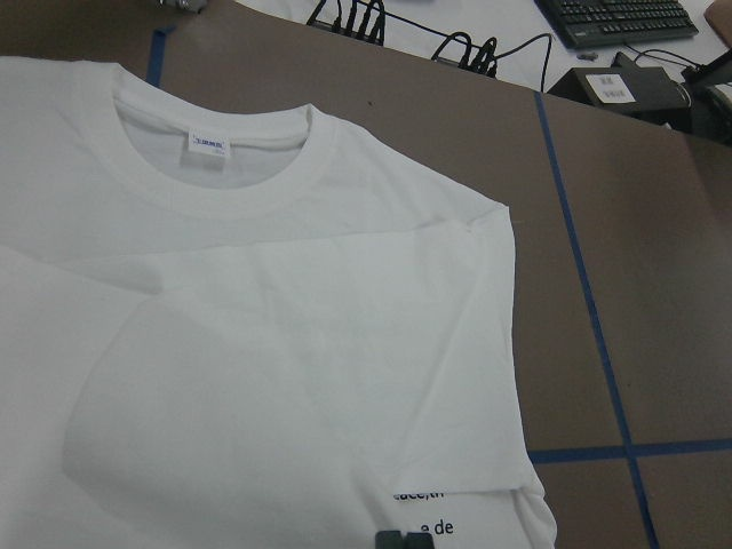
**Which lies at a shorter distance from the camera: point x=205, y=439 or point x=654, y=161? Answer in JSON.**
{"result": "point x=205, y=439"}

**So how far away from us is point x=128, y=97 in this picture? (Unit: centimeters) Answer in JSON.**
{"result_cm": 39.0}

**Does the gap between the lens and point x=168, y=325 exceed 14 cm? Answer in JSON.**
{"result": true}

**From the viewpoint of this shot, is point x=669, y=245 under 30 cm away? Answer in JSON.**
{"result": false}

**Checking: how far is point x=516, y=166 from my camera right now? (Unit: centimeters) Answer in JSON.**
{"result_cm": 53.8}

**If I'm looking through this camera, how far away is point x=164, y=453? (Unit: centimeters) Answer in JSON.**
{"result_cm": 30.1}

**Between point x=128, y=97 and point x=654, y=161, how far is it? (Unit: centimeters) Answer in JSON.**
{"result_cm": 58.5}

